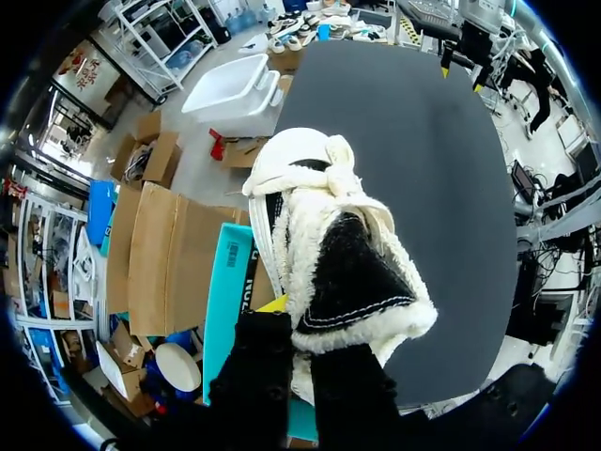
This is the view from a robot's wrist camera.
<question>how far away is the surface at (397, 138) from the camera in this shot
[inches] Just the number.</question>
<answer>16.1</answer>
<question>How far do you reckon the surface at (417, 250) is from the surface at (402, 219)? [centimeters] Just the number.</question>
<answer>7.1</answer>
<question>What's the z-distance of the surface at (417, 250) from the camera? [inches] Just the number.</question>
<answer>13.7</answer>
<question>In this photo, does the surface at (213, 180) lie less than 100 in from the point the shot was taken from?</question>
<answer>Yes.</answer>
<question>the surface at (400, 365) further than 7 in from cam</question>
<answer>Yes.</answer>
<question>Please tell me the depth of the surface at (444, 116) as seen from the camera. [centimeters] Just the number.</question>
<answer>39.9</answer>
